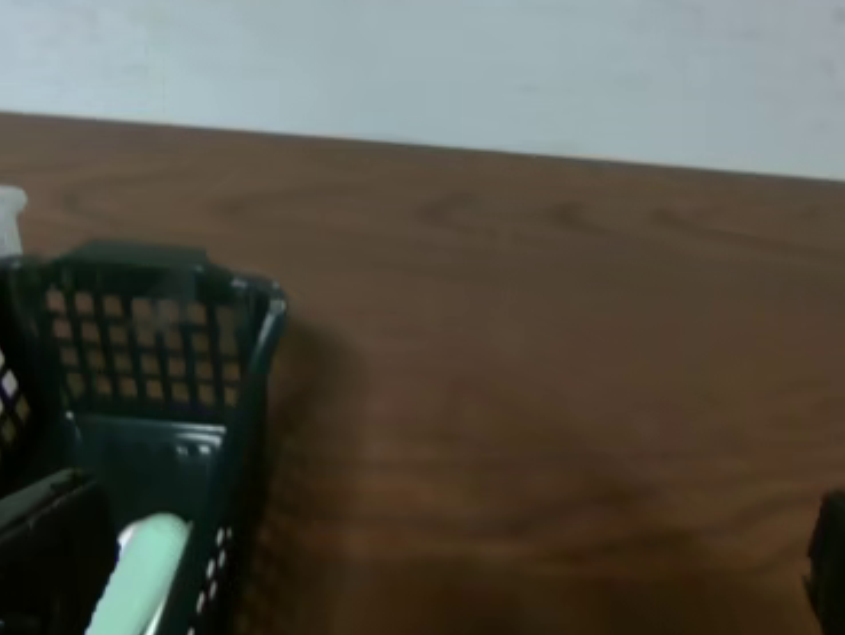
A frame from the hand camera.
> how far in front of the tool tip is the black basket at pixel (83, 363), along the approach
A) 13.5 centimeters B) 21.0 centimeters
B
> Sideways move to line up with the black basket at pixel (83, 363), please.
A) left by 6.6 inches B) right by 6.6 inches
A
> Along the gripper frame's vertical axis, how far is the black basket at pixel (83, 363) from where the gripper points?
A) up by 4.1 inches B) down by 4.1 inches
B
